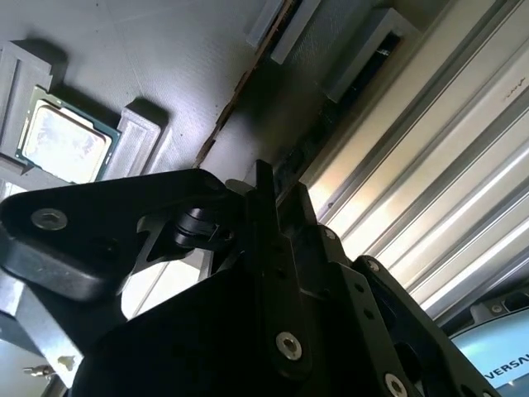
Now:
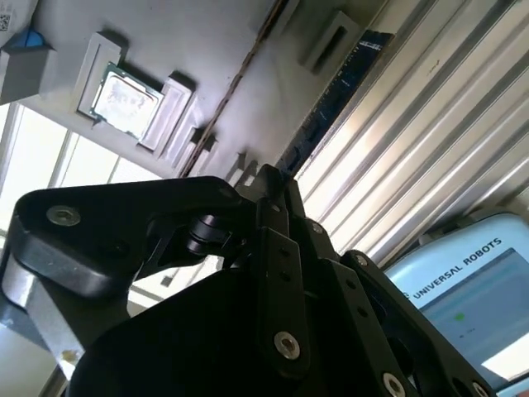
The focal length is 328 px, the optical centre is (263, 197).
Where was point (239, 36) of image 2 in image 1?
[230, 47]
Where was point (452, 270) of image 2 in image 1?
[521, 359]
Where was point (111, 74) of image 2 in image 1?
[40, 103]
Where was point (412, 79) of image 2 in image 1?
[481, 107]
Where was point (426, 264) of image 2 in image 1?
[485, 350]
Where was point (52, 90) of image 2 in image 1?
out of view
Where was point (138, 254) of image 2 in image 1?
on the gripper
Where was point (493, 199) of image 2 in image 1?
out of view
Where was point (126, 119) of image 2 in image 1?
[69, 166]
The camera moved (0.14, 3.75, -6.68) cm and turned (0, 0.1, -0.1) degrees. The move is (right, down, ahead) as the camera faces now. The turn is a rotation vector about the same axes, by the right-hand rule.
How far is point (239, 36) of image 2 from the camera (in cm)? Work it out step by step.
In image 1: (230, 47)
Lens distortion: small
With the camera's turn undone = (230, 47) rotated by (0, -0.1, 0.1) degrees = (230, 47)
Parallax in y = 47 - 36 = 11 px
Pixels from centre = 47 - 197 = -150 px
Depth = (focal length * move down - pixels from centre * move ahead) / parallax = (328 * 3.75 - (-150) * (-6.68)) / 11 = (1230 - 1002) / 11 = 228 / 11 = 20.7 cm
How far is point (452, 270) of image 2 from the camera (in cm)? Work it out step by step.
In image 1: (521, 359)
Lens distortion: small
With the camera's turn undone = (521, 359) rotated by (0, -0.1, 0.1) degrees = (520, 359)
Parallax in y = 359 - 270 = 89 px
Pixels from centre = 359 - 197 = 162 px
Depth = (focal length * move down - pixels from centre * move ahead) / parallax = (328 * 3.75 - 162 * (-6.68)) / 89 = (1230 - (-1082.16)) / 89 = 2312.16 / 89 = 26.0 cm
